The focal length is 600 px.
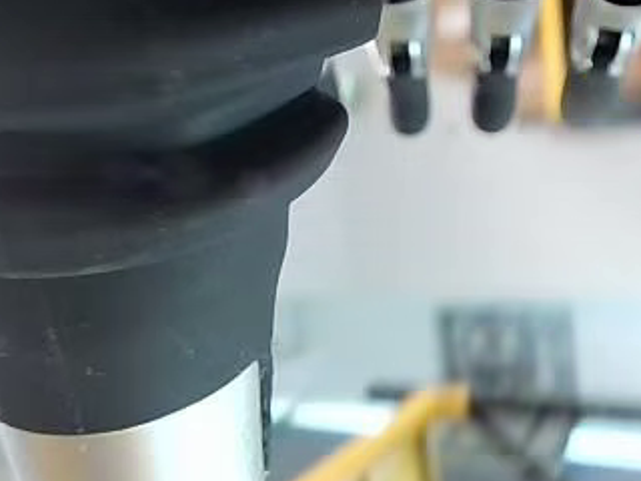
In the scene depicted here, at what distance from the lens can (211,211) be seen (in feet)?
0.215

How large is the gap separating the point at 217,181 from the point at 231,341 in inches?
0.99

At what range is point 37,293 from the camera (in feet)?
0.235

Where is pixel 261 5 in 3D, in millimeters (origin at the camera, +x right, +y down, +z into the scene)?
(-5, -22, 57)

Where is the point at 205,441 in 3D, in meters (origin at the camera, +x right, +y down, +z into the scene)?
(-0.015, 0.027, 0.087)

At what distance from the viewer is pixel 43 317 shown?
0.240ft

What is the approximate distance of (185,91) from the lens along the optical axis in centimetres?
5.8

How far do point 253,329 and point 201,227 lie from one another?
2.3cm

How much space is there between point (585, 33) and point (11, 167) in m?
0.127

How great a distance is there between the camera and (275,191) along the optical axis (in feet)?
0.232

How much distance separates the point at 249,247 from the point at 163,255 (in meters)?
0.012

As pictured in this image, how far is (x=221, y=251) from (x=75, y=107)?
0.95 inches

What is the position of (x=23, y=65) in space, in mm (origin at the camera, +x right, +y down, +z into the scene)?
(-23, -14, 51)

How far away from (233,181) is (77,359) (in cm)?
2.9

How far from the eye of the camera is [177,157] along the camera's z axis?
65 mm

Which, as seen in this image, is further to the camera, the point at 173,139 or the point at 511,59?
the point at 511,59

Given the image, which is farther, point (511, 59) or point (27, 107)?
point (511, 59)

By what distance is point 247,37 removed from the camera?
57mm

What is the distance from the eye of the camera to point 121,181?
0.063 m

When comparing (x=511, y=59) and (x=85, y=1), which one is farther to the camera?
(x=511, y=59)

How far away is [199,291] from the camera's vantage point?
76 millimetres
